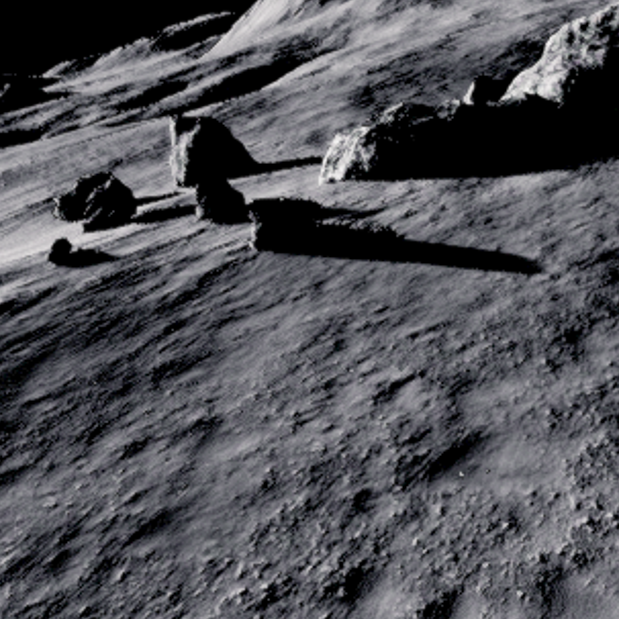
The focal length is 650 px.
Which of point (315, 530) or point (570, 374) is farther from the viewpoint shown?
point (570, 374)

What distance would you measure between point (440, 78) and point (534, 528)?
210 ft

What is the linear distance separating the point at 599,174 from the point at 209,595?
15.0m

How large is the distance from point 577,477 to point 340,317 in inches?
242

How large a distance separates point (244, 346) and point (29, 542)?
5200mm

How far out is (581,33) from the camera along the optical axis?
96.0 feet

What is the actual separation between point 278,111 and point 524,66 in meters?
24.6

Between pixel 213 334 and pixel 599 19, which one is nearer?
pixel 213 334

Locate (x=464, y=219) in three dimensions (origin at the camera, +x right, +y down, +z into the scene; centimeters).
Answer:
(395, -224, 1644)

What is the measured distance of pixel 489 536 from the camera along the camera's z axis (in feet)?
24.5

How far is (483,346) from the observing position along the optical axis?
11032mm

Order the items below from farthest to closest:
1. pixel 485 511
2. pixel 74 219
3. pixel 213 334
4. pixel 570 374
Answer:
1. pixel 74 219
2. pixel 213 334
3. pixel 570 374
4. pixel 485 511

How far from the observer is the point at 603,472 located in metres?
7.89

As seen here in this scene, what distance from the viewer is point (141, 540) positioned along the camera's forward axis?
8768mm

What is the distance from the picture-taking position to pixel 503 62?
66.0 meters

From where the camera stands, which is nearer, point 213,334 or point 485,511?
point 485,511

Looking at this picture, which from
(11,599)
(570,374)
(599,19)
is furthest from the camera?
(599,19)

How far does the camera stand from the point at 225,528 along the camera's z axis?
8604 mm

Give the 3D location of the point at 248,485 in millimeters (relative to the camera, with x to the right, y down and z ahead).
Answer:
(-852, 2517, 9245)

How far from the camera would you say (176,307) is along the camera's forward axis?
1533cm

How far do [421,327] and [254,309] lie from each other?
4.00 meters

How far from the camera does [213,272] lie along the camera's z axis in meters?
16.8

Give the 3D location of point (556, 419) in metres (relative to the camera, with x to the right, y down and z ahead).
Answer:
(3.50, 1.57, 8.96)
